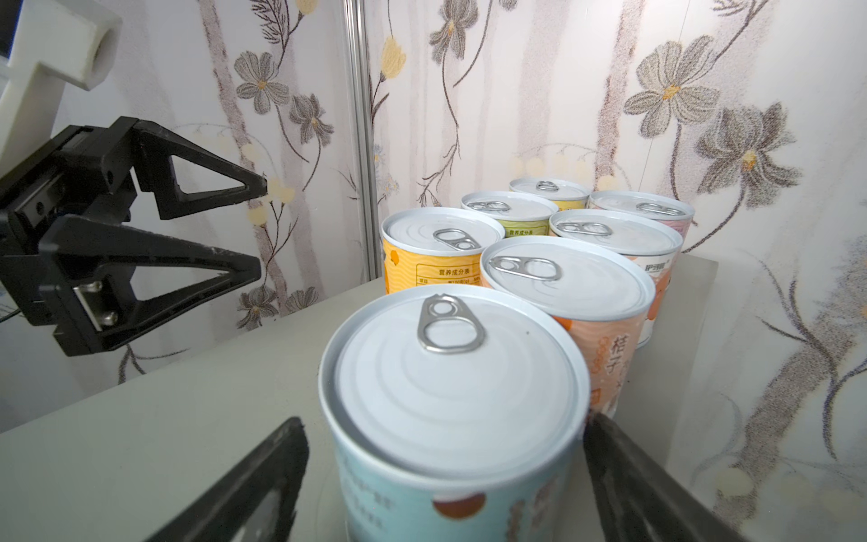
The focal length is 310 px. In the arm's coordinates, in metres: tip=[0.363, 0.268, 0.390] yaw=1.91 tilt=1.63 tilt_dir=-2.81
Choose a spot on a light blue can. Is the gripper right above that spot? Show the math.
Light blue can: at (455, 379)
Spot straight below the gripper: (441, 434)
Error right in the image ≈ 0.003 m
Error up in the image ≈ -0.001 m
Image right, in the arm's axes = (cos(yaw), sin(yaw)) = (cos(1.91), sin(1.91)) = (-0.333, 0.943)
Image up, in the arm's axes = (-sin(yaw), cos(yaw)) = (-0.943, -0.333)
Move = error right × image right + error up × image up = 0.003 × (-0.333, 0.943) + (-0.001) × (-0.943, -0.333) = (0.000, 0.003) m
New position = tip + move = (0.363, 0.268) + (0.000, 0.003) = (0.363, 0.271) m
Distance to move = √(0.000² + 0.003²) = 0.003 m
Lined up (within 0.02 m)? 0.003 < 0.02, so yes
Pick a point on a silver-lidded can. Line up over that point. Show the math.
Silver-lidded can: at (664, 209)
Spot straight below the gripper: (441, 434)
Error right in the image ≈ 0.174 m
Error up in the image ≈ 0.166 m
Image right, in the arm's axes = (cos(yaw), sin(yaw)) = (cos(1.91), sin(1.91)) = (-0.333, 0.943)
Image up, in the arm's axes = (-sin(yaw), cos(yaw)) = (-0.943, -0.333)
Move = error right × image right + error up × image up = 0.174 × (-0.333, 0.943) + 0.166 × (-0.943, -0.333) = (-0.214, 0.109) m
New position = tip + move = (0.363, 0.268) + (-0.214, 0.109) = (0.149, 0.377) m
Distance to move = √((-0.214)² + 0.109²) = 0.240 m
Lined up to begin with (within 0.02 m)? 0.240 ≥ 0.02, so no
